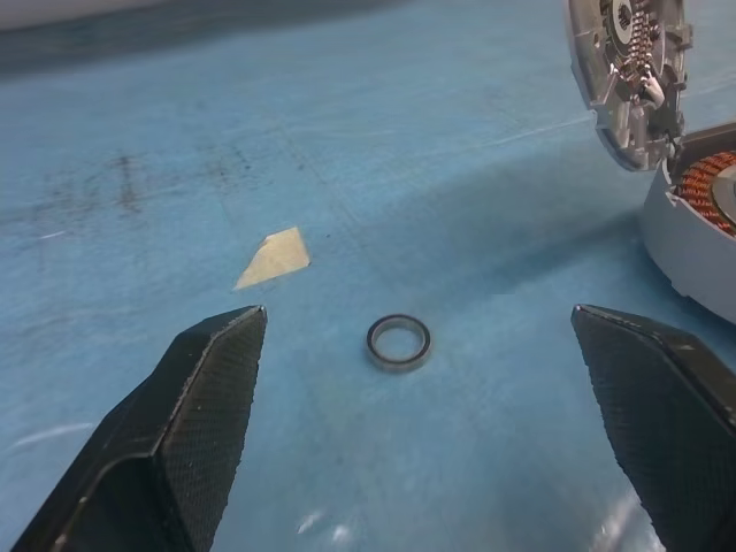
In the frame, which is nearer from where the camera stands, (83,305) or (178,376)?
(178,376)

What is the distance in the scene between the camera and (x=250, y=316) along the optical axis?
3.69 inches

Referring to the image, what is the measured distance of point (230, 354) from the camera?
0.272 feet

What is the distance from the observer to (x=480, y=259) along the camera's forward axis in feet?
0.567

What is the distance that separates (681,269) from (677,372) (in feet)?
0.298

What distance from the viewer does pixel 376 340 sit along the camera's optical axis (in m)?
0.149

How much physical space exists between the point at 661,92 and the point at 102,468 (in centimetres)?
18.5

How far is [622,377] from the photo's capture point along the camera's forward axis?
0.271 ft

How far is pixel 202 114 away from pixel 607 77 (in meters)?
0.244

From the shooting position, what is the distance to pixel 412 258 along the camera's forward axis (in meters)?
0.177

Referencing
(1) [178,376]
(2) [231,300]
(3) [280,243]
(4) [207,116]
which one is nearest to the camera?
(1) [178,376]

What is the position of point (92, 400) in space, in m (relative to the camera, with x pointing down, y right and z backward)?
(0.038, -0.085, -0.139)

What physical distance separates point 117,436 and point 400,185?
175 millimetres

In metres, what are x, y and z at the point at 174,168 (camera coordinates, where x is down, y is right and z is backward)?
(-0.059, -0.103, -0.241)

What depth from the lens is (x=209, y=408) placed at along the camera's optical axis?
0.072m

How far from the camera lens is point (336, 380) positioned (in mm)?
139

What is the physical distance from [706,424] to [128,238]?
0.208 m

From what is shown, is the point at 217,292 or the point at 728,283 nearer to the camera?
the point at 728,283

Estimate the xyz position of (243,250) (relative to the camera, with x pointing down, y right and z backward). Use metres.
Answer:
(-0.012, -0.051, -0.187)

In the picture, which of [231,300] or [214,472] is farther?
[231,300]

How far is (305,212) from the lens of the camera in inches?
8.03

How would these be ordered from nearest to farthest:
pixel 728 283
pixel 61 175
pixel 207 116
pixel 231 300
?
pixel 728 283, pixel 231 300, pixel 61 175, pixel 207 116

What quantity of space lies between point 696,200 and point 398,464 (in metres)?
0.123
